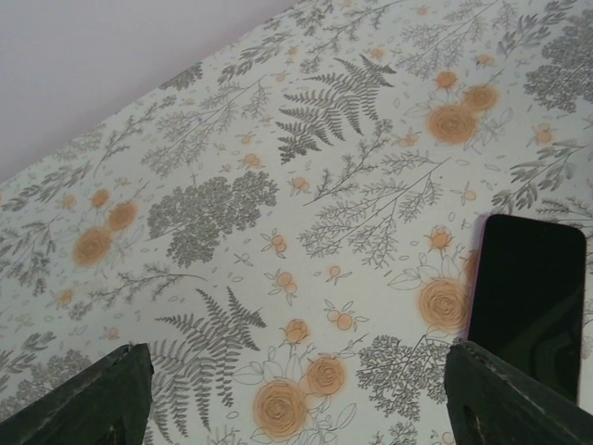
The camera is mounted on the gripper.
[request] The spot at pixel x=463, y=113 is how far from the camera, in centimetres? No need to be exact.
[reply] Around 38 centimetres.
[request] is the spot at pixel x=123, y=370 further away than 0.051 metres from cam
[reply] yep
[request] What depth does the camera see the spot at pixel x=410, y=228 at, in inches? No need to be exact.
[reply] Roughly 13 inches from the viewpoint.
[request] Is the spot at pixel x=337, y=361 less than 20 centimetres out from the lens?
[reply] nope
